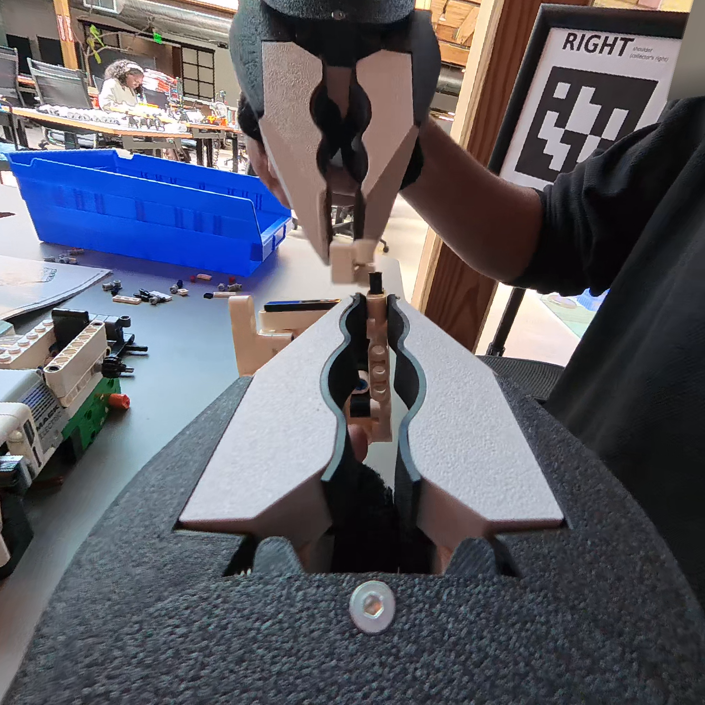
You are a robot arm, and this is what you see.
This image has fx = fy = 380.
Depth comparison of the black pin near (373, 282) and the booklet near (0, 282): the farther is the booklet.
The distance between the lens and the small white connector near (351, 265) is 14.0 cm.
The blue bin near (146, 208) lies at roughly 47.8 cm from the camera.
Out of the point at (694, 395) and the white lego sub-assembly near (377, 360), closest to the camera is the white lego sub-assembly near (377, 360).
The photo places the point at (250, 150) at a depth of 18.8 cm.
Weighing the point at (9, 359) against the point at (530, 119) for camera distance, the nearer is the point at (9, 359).
